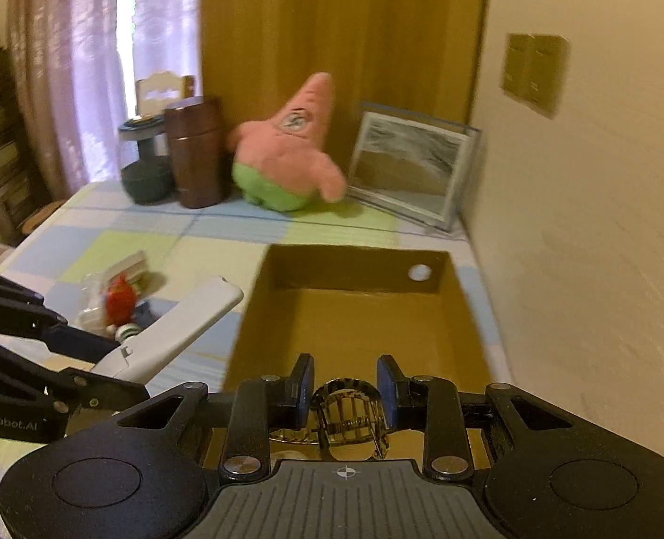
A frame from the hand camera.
Q: For this image, determine the depth of the table at <110, 244>.
A: 516 mm
Q: distance the pink star plush at <289, 149> and the table at <110, 244>
A: 341 mm
Q: From this vantage point, how far off is the dark jar at <145, 173>?
A: 596 mm
Q: the depth at the pink star plush at <289, 149>?
A: 527 mm
Q: How far is the dark jar at <145, 173> away from the brown canister at <195, 149>?
A: 131 mm
Q: Is the brown canister at <195, 149> or is the shallow open cardboard box at <355, 273> the farther one from the camera?
A: the brown canister
Q: Guess how far the surface at <75, 288> is from the lens.
A: 427 mm
Q: How far does the camera sit from the surface at <537, 189>?
A: 325 mm
